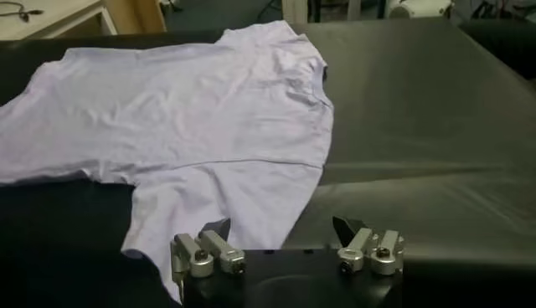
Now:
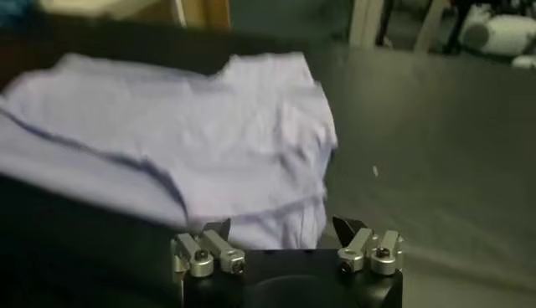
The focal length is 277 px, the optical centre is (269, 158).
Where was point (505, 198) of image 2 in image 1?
[419, 89]
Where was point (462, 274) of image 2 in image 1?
[388, 148]
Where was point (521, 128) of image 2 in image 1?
[428, 38]
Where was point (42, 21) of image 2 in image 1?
out of view
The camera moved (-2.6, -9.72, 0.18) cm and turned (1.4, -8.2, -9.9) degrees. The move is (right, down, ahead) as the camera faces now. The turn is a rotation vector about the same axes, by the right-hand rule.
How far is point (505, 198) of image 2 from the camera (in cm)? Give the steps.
In image 1: (419, 89)
Lens distortion: small
Corrected for the turn = (419, 89) rotated by (-1.4, 8.2, 9.9) degrees = (484, 123)
Shift in y = 123 - 198 = -75 px
Pixels from centre = 123 - 158 = -35 px
Depth = (focal length × move down - pixels from centre × move ahead) / shift = (277 × (-9.72) - (-35) × 0.18) / (-75) = (-2692.44 - (-6.3)) / (-75) = -2686.14 / (-75) = 35.8 cm
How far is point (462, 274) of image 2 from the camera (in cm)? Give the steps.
In image 1: (388, 148)
Lens distortion: small
Corrected for the turn = (388, 148) rotated by (-1.4, 8.2, 9.9) degrees = (438, 180)
Shift in y = 180 - 274 = -94 px
Pixels from centre = 180 - 158 = 22 px
Depth = (focal length × move down - pixels from centre × move ahead) / shift = (277 × (-9.72) - 22 × 0.18) / (-94) = (-2692.44 - 3.96) / (-94) = -2696.4 / (-94) = 28.7 cm
